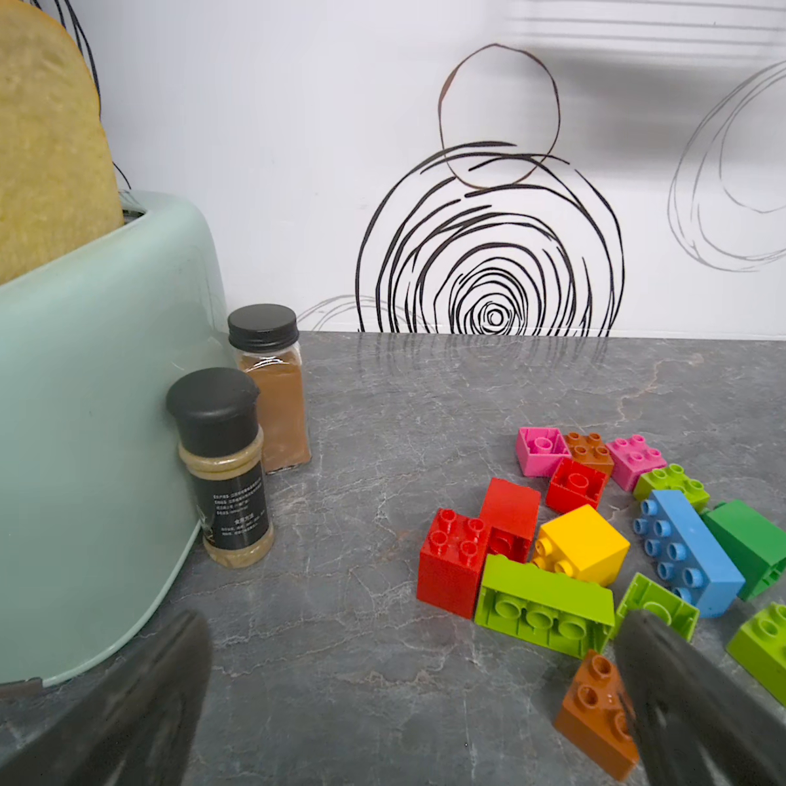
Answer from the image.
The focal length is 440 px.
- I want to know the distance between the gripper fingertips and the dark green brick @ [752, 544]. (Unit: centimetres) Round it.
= 25
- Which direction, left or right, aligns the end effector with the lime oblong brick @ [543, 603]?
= right
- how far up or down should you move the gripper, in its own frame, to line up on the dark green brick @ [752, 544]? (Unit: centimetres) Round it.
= down 10
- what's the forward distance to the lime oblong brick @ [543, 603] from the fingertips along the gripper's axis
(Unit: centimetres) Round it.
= 9
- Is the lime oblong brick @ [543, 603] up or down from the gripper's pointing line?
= down
